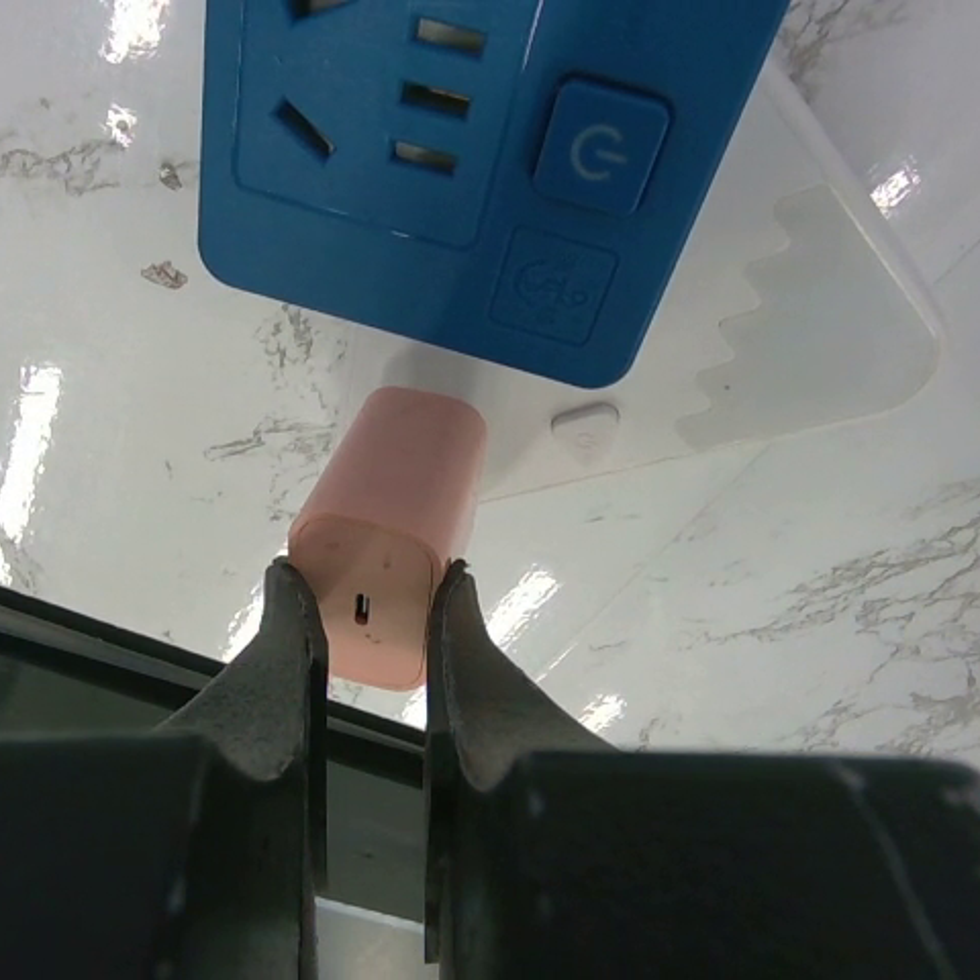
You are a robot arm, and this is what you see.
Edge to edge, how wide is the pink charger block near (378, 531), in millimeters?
about 27 mm
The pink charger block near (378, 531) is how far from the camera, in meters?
about 0.13 m
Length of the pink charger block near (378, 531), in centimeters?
about 6 cm
